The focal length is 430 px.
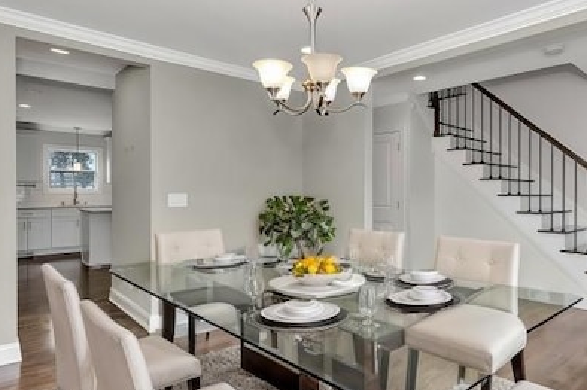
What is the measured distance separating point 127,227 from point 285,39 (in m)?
2.43

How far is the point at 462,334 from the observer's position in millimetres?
1775

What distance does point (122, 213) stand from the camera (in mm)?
4579

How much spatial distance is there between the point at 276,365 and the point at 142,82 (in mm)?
2849

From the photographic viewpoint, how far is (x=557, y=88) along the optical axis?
515cm

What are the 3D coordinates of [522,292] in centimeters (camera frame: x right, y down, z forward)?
(124, 53, 217)

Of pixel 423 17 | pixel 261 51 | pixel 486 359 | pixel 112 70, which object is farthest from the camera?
pixel 112 70

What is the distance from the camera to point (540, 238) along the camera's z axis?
451cm

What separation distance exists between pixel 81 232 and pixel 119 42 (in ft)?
17.2

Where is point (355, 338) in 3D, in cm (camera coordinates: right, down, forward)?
(24, 54, 160)

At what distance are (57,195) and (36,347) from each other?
17.5 feet

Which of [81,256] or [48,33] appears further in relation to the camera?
[81,256]

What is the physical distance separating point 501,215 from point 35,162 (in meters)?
7.66

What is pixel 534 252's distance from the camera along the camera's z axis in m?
4.53

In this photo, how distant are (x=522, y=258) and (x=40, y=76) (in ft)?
17.9

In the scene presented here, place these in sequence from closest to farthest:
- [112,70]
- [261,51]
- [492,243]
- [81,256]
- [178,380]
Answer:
[178,380] → [492,243] → [261,51] → [112,70] → [81,256]

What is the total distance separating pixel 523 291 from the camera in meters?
2.20

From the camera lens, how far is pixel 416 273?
2351mm

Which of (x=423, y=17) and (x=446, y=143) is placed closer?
(x=423, y=17)

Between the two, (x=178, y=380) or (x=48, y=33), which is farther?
(x=48, y=33)

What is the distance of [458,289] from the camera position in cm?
222

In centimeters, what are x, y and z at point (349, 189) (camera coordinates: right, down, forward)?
(62, -6, 453)

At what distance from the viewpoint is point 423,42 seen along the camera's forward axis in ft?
11.5
